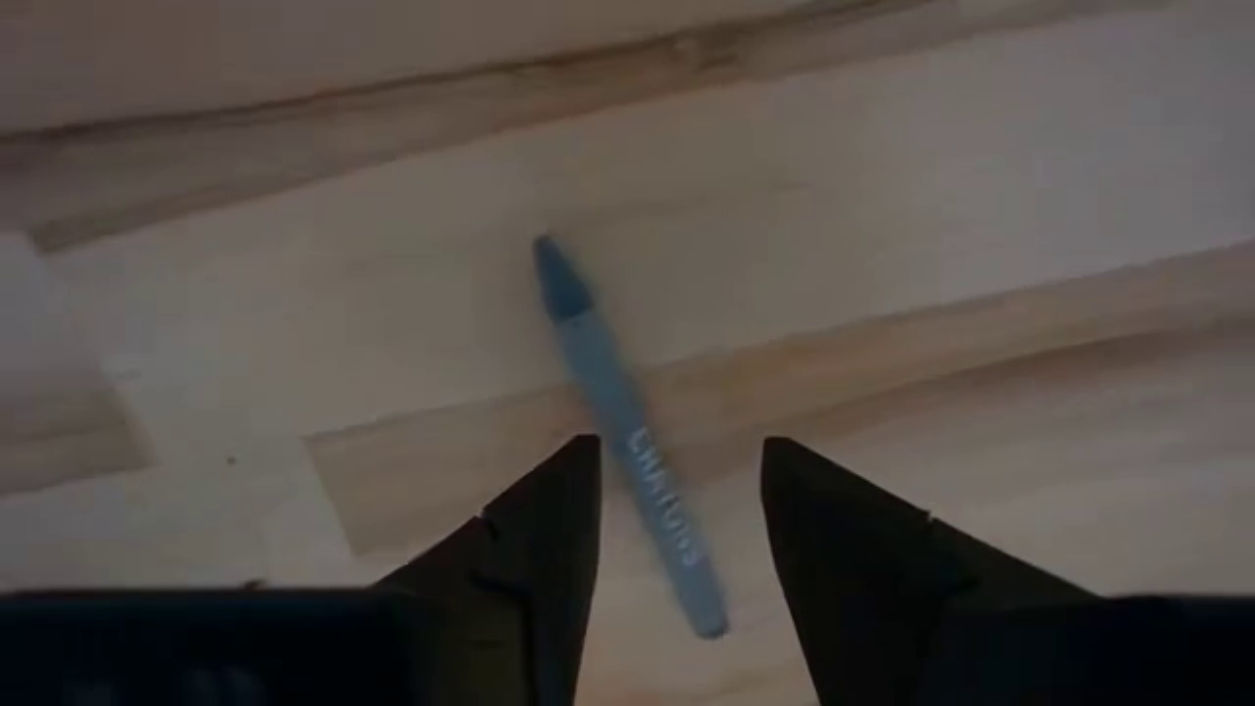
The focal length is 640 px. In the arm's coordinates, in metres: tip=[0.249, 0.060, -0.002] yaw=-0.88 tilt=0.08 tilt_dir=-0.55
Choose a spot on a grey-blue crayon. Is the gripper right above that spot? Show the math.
Grey-blue crayon: pixel (624, 436)
Spot straight below the gripper: (679, 435)
Error right in the picture ≈ -0.010 m
Error up in the picture ≈ 0.002 m
Picture right, in the arm's axes = (cos(yaw), sin(yaw)) = (cos(-0.88), sin(-0.88)) = (0.637, -0.771)
Picture up, in the arm's axes = (-sin(yaw), cos(yaw)) = (0.771, 0.637)
Move = error right · picture right + error up · picture up = -0.010 · (0.637, -0.771) + 0.002 · (0.771, 0.637) = (-0.005, 0.009) m
Target = tip + move = (0.249, 0.060) + (-0.005, 0.009) = (0.244, 0.069) m
Length of the move = √((-0.005)² + 0.009²) = 0.010 m
Lined up (within 0.02 m)? 0.010 < 0.02, so yes
